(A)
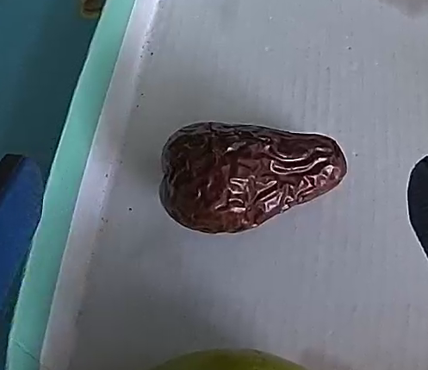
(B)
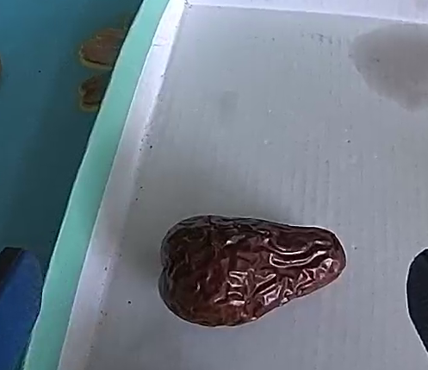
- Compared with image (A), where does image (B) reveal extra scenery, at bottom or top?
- top
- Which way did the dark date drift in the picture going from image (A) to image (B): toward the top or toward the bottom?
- toward the bottom
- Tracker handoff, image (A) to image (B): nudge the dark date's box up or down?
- down
